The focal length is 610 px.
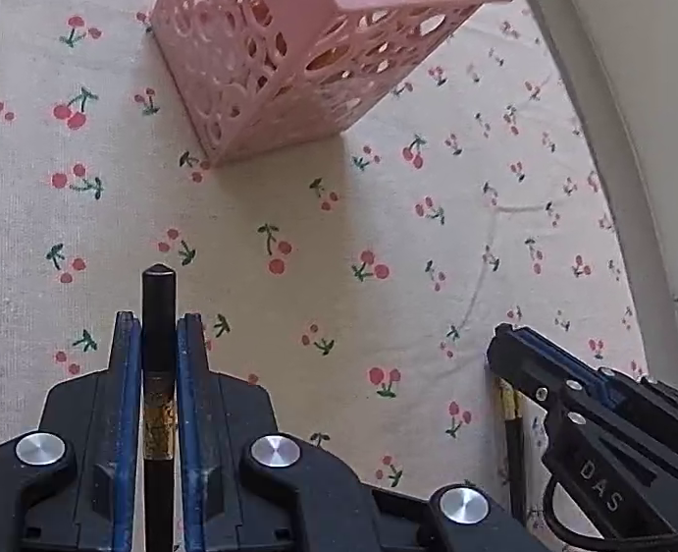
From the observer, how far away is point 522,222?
0.987 ft

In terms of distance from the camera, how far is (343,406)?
8.56 inches

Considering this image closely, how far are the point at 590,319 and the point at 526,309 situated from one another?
0.056 m

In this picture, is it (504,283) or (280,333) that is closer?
(280,333)

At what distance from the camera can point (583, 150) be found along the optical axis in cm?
35.6

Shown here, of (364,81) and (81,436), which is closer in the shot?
(81,436)

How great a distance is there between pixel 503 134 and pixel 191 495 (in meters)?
0.282

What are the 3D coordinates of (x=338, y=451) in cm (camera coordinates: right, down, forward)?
(0.2, 6.2, 21.1)

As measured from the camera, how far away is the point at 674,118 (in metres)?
0.710

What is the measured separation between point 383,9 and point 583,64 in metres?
0.851

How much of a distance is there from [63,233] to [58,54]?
0.230 ft

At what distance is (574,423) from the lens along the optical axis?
18.6 centimetres

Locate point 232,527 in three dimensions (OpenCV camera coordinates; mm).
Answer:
(-11, 31, 69)

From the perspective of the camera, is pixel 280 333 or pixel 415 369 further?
pixel 415 369

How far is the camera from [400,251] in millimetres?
250

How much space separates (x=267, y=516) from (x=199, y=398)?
0.079ft

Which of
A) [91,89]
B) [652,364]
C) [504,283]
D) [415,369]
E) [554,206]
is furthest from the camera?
[652,364]

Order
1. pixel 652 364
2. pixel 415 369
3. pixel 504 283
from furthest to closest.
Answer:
1. pixel 652 364
2. pixel 504 283
3. pixel 415 369

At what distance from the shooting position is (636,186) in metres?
0.787

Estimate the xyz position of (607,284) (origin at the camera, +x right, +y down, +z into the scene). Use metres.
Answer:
(0.160, 0.010, 0.331)

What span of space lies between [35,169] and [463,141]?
201 mm

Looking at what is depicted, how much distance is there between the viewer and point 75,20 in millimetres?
198

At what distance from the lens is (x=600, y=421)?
196 mm
